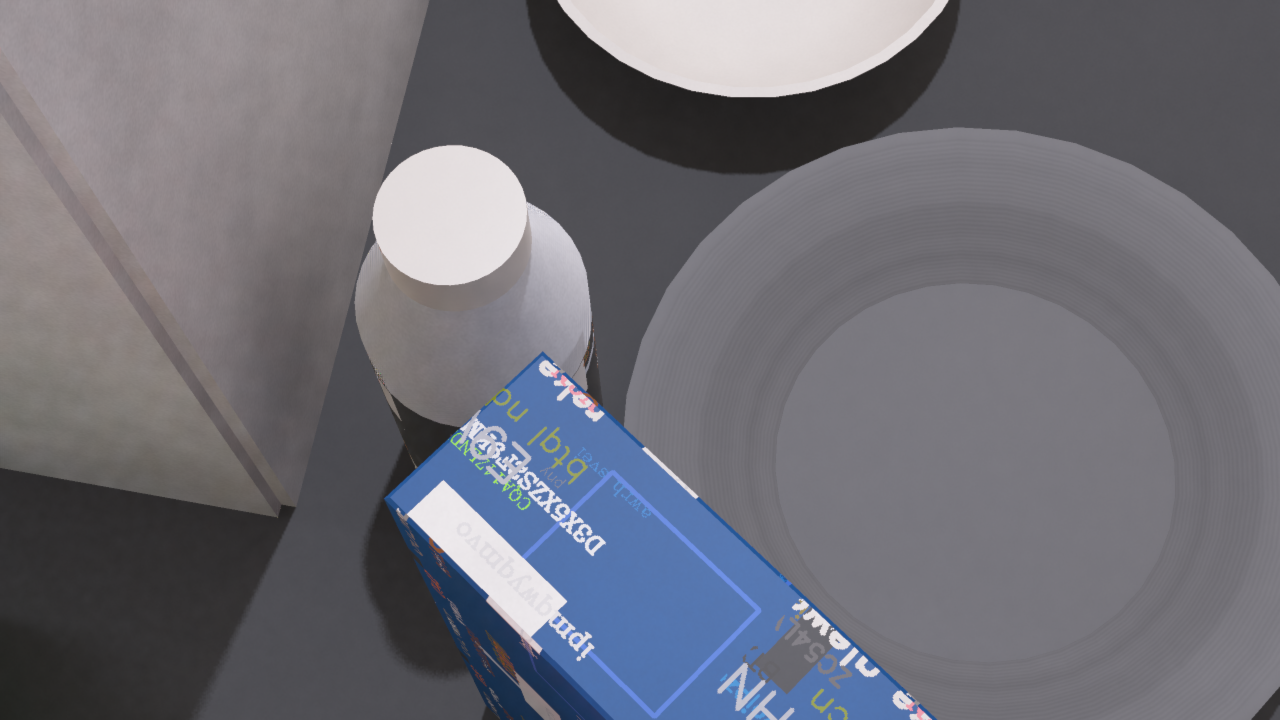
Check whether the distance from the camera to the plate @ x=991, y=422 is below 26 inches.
Yes.
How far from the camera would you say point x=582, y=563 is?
12.3 inches.
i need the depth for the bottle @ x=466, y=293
14.8 inches.
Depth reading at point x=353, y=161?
19.5 inches.
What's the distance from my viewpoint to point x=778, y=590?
12.2 inches.
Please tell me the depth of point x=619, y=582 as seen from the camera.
12.2 inches.
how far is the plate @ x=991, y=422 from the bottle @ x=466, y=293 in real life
6.8 inches.
